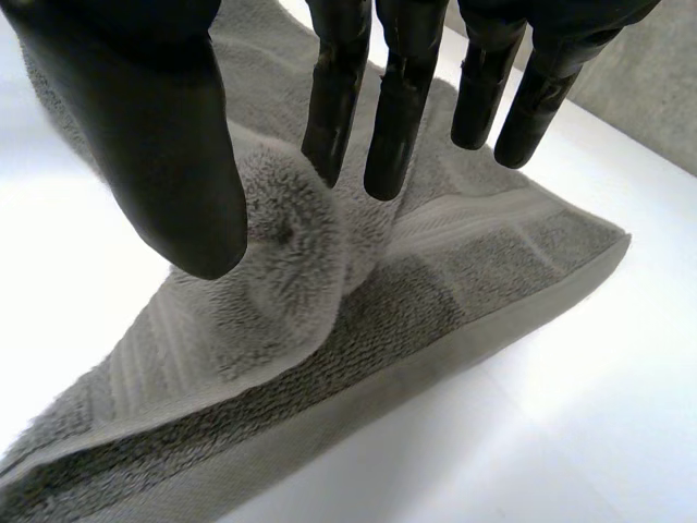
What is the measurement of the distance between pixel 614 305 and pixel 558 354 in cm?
8.5

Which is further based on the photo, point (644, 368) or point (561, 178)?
point (561, 178)

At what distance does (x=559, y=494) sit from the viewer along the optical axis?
0.19m

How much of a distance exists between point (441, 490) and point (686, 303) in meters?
0.28

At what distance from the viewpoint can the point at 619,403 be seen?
0.24 metres

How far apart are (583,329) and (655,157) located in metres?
0.44

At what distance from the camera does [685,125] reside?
0.56 meters

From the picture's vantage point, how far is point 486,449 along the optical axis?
0.20m

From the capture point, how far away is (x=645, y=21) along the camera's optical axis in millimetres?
559

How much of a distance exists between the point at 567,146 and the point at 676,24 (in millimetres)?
223

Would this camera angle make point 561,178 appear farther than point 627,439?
Yes

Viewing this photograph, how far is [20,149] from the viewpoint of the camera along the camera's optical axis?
0.811 feet

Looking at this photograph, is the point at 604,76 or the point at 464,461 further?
the point at 604,76

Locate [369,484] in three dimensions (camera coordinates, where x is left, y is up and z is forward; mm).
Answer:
(-10, -93, 175)

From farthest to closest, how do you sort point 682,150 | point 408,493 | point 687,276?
point 682,150 → point 687,276 → point 408,493

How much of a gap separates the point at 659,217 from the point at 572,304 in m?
0.24

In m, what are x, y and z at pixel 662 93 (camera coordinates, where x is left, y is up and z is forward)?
(-0.422, 0.219, 0.563)

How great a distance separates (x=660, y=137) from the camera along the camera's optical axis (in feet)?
1.90

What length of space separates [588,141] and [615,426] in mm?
425

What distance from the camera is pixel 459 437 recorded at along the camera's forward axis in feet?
0.66

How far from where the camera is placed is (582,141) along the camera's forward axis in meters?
0.53

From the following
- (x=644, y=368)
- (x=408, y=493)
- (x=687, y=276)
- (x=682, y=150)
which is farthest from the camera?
(x=682, y=150)

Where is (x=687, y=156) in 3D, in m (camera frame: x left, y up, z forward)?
(-0.453, 0.134, 0.562)
